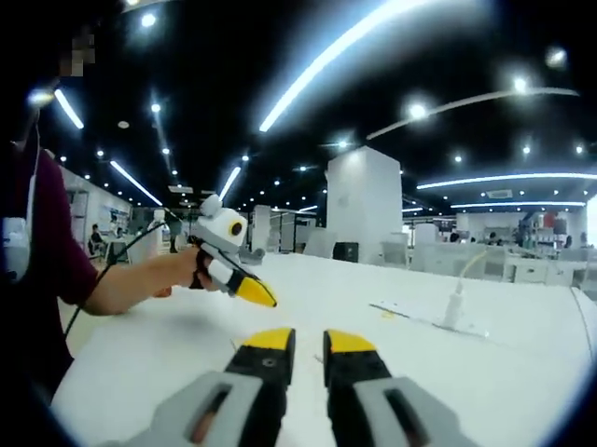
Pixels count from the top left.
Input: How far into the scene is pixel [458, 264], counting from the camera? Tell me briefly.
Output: Close to 0.87 m.
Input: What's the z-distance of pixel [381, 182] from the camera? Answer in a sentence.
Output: I'd say 3.16 m.
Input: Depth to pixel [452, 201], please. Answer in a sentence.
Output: It's about 4.51 m away.
